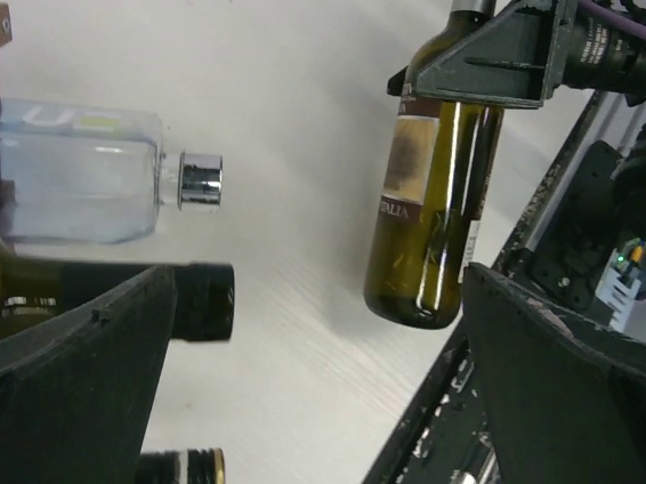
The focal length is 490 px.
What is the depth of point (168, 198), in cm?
26.4
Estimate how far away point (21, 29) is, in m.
0.422
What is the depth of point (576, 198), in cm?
50.6
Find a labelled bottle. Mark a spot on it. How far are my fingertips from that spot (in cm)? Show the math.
Where the fingertips would meet: pixel (316, 273), depth: about 14.9 cm
Labelled bottle: pixel (61, 169), depth: about 23.8 cm
Ahead = object depth - fingertip depth = 23.8 - 14.9 = 8.9 cm
Right of the fingertips: about -12.5 cm
Down from the fingertips: about -3.9 cm
Straight-line distance = sqrt(ahead^2 + right^2 + down^2) = sqrt(8.9^2 + (-12.5)^2 + (-3.9)^2) = 15.8 cm
